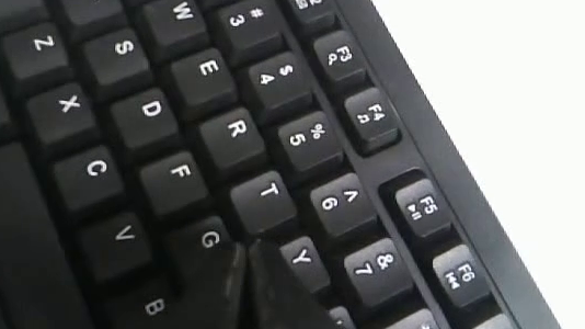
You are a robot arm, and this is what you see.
On the wrist cam picture, the keyboard at 132,94 is away from where the fingers aim, vertically, by 3.9 cm up.
The camera sees the keyboard at 132,94 at a depth of 14.5 cm.
To bring the tool in line with the keyboard at 132,94, nudge it left.
